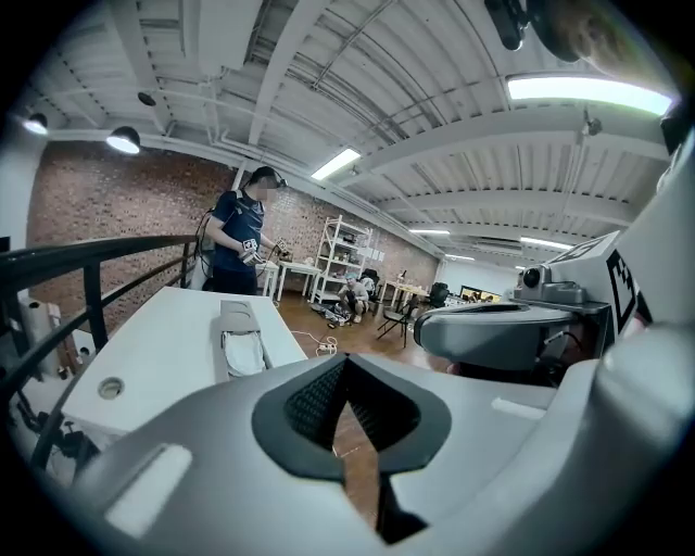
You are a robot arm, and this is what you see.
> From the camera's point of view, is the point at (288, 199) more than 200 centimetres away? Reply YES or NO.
YES
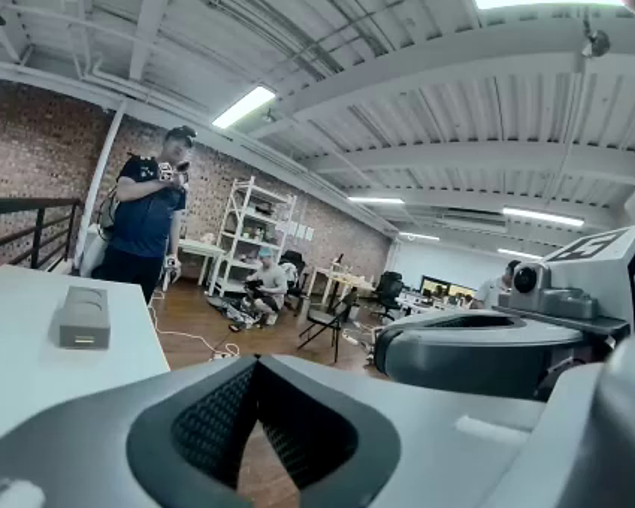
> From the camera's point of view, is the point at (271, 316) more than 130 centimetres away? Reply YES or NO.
YES
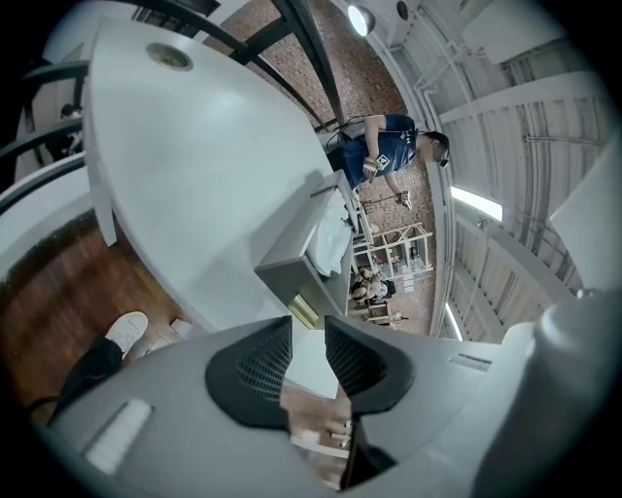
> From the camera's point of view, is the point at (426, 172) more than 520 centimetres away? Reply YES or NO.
NO
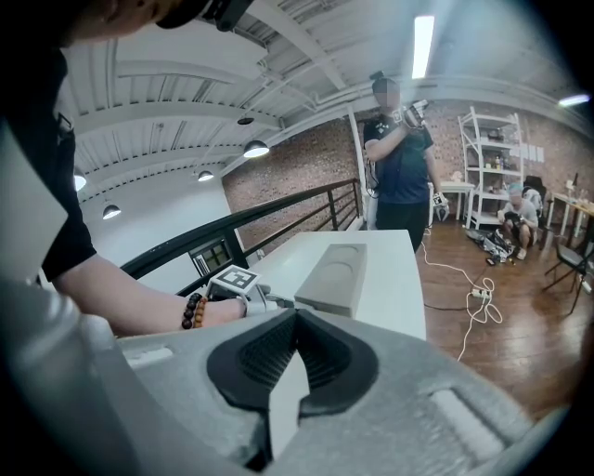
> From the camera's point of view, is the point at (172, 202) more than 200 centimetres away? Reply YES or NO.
YES
